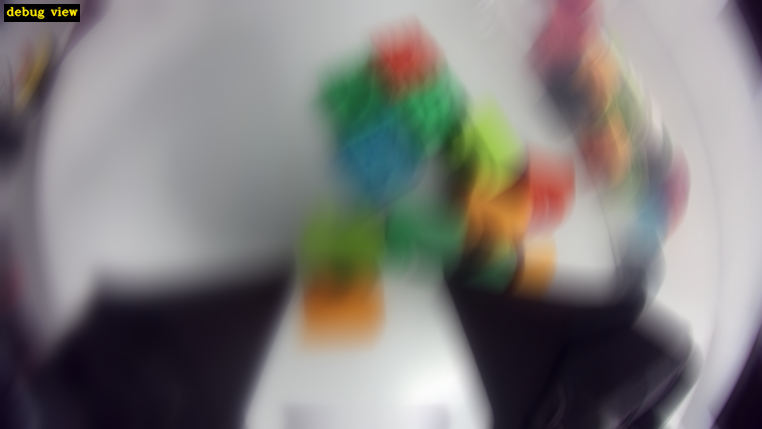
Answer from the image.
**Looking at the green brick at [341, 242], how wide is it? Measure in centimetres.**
1.9 centimeters

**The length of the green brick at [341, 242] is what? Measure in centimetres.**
3.1 centimeters

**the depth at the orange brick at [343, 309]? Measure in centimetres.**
9.7 centimeters

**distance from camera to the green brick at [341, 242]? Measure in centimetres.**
10.1 centimeters

